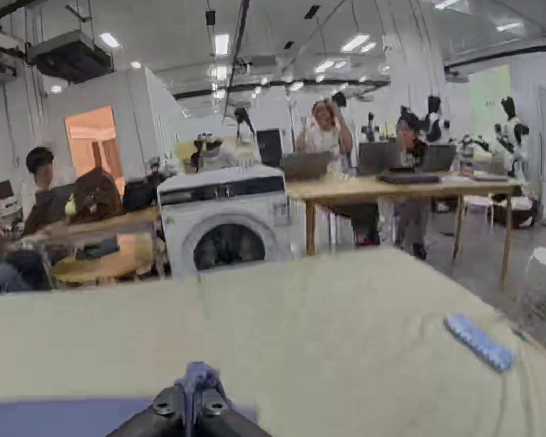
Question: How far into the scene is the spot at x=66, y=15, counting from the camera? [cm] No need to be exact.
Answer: About 479 centimeters from the camera.

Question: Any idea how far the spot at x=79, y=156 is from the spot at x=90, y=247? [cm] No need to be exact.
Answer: I get 475 centimeters.

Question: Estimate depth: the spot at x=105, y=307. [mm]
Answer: It's roughly 765 millimeters from the lens.

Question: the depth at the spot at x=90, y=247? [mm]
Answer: Depth: 1817 millimeters.

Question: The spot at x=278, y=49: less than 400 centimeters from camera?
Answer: No.

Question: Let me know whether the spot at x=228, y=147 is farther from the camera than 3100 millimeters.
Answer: Yes.

